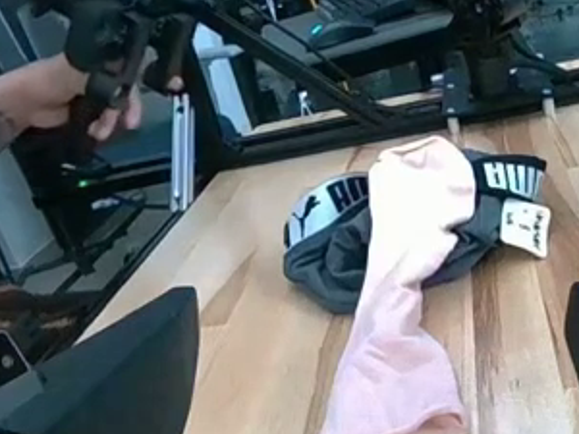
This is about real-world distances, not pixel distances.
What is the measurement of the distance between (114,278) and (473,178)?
13.56 inches

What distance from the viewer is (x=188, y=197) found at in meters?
0.774

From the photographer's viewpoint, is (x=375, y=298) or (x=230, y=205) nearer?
(x=375, y=298)

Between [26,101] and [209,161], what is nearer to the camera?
[26,101]

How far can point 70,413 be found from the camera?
0.218ft

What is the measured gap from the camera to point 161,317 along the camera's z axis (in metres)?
0.094

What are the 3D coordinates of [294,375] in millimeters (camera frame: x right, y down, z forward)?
(4, 99, 397)

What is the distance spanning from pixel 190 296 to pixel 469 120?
0.662 meters

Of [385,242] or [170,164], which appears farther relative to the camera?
[170,164]

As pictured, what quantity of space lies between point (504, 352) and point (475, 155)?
190mm

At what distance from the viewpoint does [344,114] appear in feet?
2.768

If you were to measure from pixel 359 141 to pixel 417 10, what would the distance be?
1.574 ft

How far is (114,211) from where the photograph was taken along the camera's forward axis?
34.54 inches

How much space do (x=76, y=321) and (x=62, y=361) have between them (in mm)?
554

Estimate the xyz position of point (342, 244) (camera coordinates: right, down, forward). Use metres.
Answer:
(0.040, 0.020, 0.465)

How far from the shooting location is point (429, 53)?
1073 millimetres

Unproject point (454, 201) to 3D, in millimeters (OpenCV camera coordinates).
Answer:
(120, -11, 448)

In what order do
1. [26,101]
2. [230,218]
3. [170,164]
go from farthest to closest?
[170,164] > [230,218] > [26,101]

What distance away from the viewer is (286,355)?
0.420 metres

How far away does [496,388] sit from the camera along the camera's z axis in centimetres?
33.1

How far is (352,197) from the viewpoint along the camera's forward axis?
50.9 centimetres

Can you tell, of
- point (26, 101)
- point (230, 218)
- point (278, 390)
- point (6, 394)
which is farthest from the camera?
point (230, 218)

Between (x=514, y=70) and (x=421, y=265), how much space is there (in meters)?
0.419
